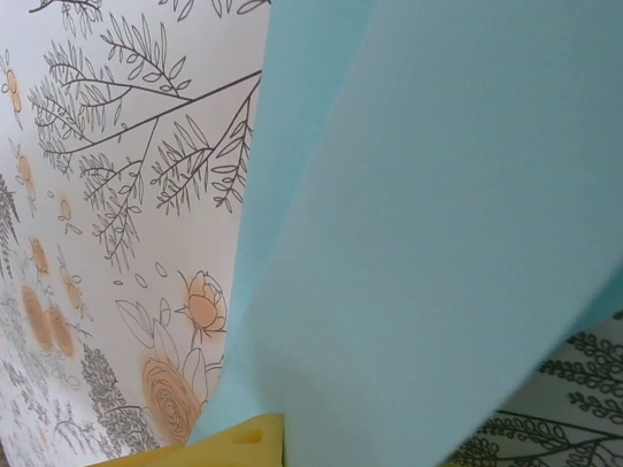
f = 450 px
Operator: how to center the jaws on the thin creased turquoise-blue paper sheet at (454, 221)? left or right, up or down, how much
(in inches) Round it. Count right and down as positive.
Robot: (1, -2)
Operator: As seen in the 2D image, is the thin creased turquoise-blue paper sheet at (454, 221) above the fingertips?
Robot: yes
